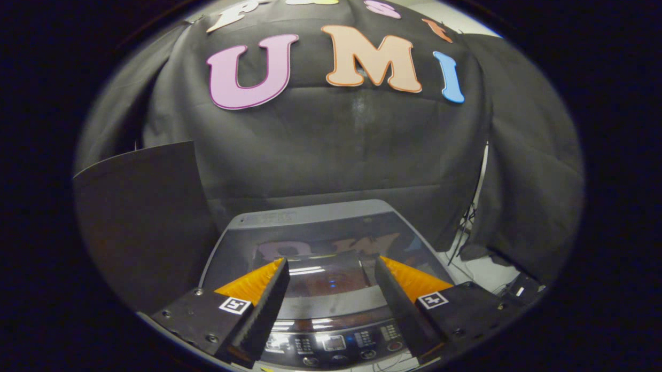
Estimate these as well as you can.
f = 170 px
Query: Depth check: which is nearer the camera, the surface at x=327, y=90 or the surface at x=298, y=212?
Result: the surface at x=298, y=212
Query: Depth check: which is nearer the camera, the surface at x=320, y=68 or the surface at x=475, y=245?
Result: the surface at x=320, y=68
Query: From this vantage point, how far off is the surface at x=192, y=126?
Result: approximately 15.6 inches
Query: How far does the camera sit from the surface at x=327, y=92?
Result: approximately 16.9 inches
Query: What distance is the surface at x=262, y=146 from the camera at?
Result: approximately 18.4 inches
